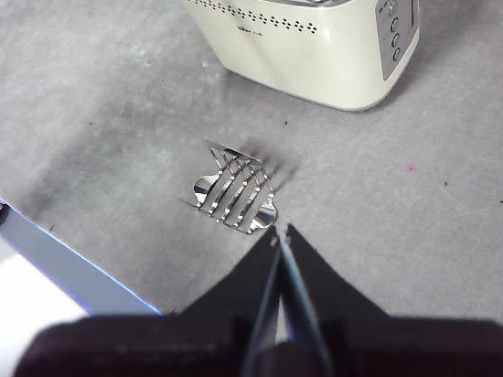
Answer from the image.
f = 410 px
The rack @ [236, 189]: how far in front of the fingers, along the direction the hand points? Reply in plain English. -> The remaining forward travel before the fingers are even with the rack @ [236, 189] is 32.6 cm.
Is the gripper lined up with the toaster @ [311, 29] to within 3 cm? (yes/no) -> No
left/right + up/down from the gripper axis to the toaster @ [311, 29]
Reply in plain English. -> To center the toaster @ [311, 29] on the tool axis, the gripper moves 2.6 cm right and 4.4 cm up.
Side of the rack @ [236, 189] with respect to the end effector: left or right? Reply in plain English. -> For alignment with the rack @ [236, 189], the direction of travel is left.
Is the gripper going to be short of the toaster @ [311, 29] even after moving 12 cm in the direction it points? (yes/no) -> Yes
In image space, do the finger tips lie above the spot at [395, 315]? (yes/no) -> Yes.
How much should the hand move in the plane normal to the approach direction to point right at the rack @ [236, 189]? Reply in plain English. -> To center the rack @ [236, 189] on the tool axis, the gripper moves 5.3 cm left and 13.7 cm down.
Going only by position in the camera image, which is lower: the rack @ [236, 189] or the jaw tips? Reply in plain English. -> The jaw tips are lower in the camera image.
